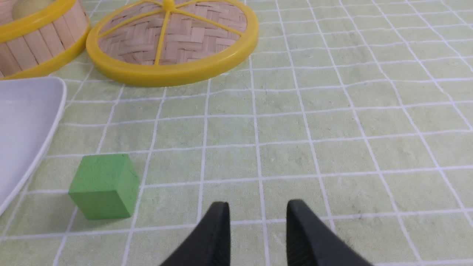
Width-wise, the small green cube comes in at 2.1 in.
